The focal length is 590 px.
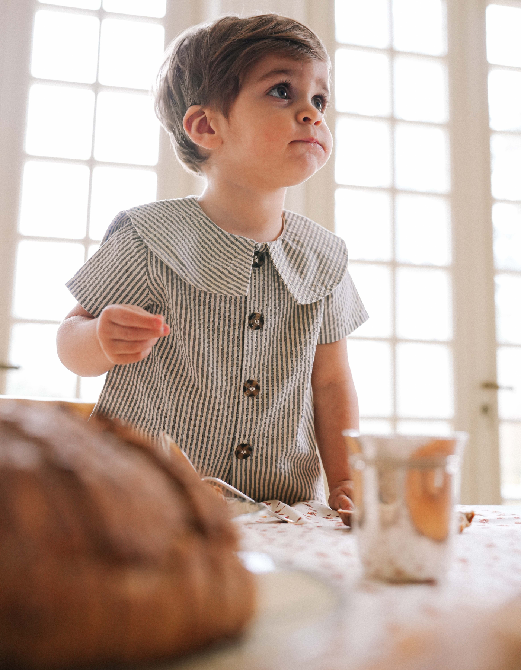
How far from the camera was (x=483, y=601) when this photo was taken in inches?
8.9

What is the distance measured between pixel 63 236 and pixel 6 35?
2.37 ft

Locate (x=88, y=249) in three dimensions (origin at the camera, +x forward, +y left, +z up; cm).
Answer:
(206, 60, 30)

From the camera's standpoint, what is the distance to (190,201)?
37.1 inches

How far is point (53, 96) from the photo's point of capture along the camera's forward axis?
209cm

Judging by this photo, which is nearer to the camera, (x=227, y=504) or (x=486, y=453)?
(x=227, y=504)

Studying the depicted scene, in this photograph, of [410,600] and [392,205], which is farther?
[392,205]

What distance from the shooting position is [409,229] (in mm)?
2324

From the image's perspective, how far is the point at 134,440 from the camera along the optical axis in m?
0.21

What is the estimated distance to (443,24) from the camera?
2.41 metres

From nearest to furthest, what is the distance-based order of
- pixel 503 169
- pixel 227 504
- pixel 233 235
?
pixel 227 504 → pixel 233 235 → pixel 503 169

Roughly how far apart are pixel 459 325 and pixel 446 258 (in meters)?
0.27

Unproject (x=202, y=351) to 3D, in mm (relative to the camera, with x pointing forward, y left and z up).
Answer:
(820, 81, -22)

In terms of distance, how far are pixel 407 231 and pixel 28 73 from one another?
4.90ft

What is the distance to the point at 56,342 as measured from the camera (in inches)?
32.5

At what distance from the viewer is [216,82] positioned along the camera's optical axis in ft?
3.13

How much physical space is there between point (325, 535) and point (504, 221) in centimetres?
225

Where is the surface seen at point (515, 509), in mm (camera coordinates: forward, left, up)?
(709, -306, -209)

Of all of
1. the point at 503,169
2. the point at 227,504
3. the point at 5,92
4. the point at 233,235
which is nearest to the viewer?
the point at 227,504

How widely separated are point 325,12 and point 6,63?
1181mm

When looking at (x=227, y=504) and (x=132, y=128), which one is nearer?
(x=227, y=504)

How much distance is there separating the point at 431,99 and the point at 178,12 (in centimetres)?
104

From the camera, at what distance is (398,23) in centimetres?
239
